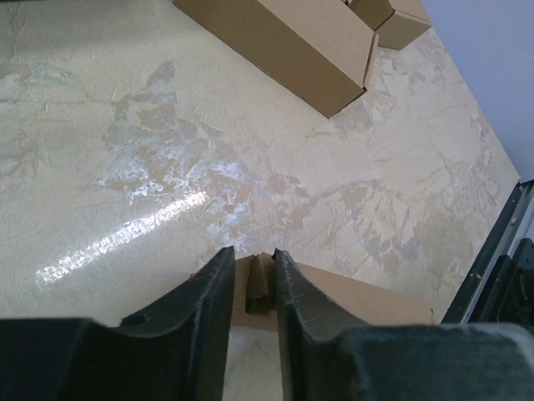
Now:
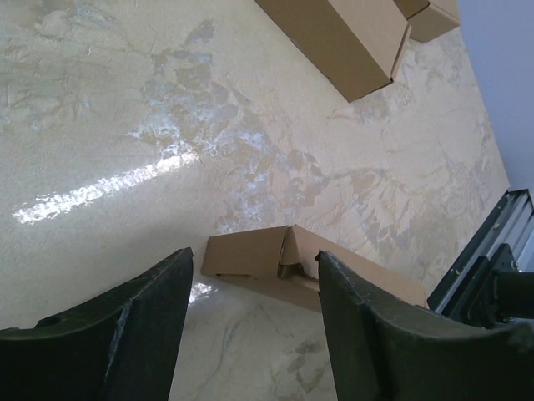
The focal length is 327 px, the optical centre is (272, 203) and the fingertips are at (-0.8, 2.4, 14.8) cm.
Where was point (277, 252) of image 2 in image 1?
[245, 285]
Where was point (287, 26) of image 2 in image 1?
[251, 54]
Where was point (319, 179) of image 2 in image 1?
[306, 199]
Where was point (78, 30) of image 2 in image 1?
[34, 90]
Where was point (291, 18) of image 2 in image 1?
[253, 46]
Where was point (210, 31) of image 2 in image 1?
[171, 71]
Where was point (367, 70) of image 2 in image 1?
[339, 84]
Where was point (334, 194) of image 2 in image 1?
[324, 213]
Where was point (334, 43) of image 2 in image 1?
[299, 63]
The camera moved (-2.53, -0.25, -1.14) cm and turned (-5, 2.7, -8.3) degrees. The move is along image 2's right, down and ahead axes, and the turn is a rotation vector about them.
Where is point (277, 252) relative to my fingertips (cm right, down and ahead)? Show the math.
Match in image 1: (245, 285)
Lens distortion: small
Corrected for the turn = (245, 285) rotated by (5, -2.7, 8.3) degrees = (221, 250)
Shift in x = 221 − 277 = -56 px
Pixels from centre = 221 − 272 = -51 px
Depth = (focal length × move right − pixels from centre × move ahead) ÷ shift = (327 × (-2.53) − (-51) × (-1.14)) ÷ (-56) = (-827.31 − 58.14) ÷ (-56) = -885.45 ÷ (-56) = 15.8 cm
Right of the camera = (x − centre x) × depth ÷ focal length = (277 − 272) × 15.8 ÷ 327 = 0.2 cm
Down from the camera = (y − centre y) × depth ÷ focal length = (252 − 203) × 15.8 ÷ 327 = 2.4 cm
From the fingertips = (right, down, depth) − fingertips = (0.2, 2.4, 15.8) − (-0.8, 2.4, 14.8) = (1.0, 0.0, 1.0) cm
Between the fingers? maybe
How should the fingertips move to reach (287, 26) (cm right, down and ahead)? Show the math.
Match in image 1: (251, 54)
Lens distortion: small
Corrected for the turn = (251, 54) rotated by (5, -2.7, 8.3) degrees = (259, 15)
Shift in x = 259 − 287 = -28 px
Pixels from centre = 259 − 272 = -13 px
Depth = (focal length × move right − pixels from centre × move ahead) ÷ shift = (327 × (-2.53) − (-13) × (-1.14)) ÷ (-28) = (-827.31 − 14.82) ÷ (-28) = -842.13 ÷ (-28) = 30.1 cm
Right of the camera ≈ 1.4 cm
Down from the camera ≈ -16.5 cm
From the fingertips = (right, down, depth) − fingertips = (1.4, -16.5, 30.1) − (-0.8, 2.4, 14.8) = (2.2, -18.9, 15.3) cm
Between the fingers? no
